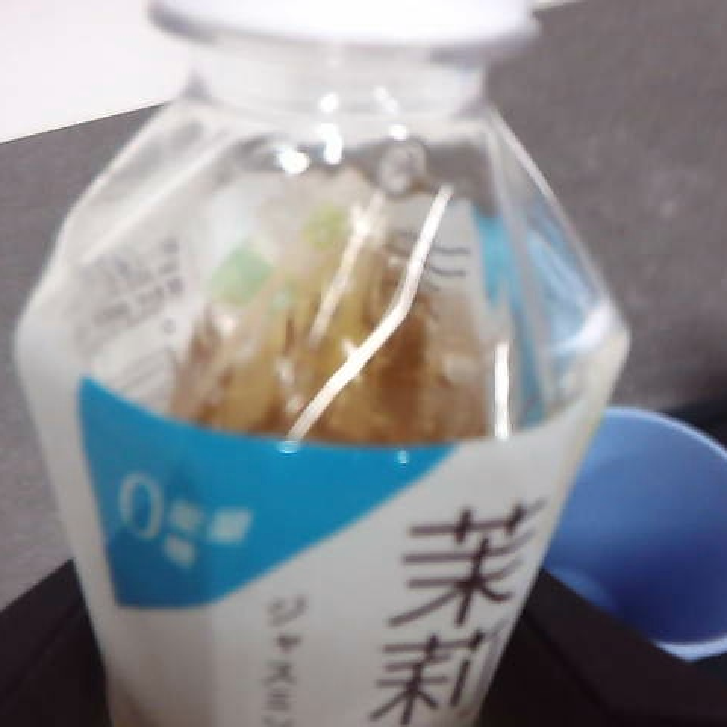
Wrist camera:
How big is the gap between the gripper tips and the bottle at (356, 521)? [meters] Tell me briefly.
My estimate: 0.068 m.
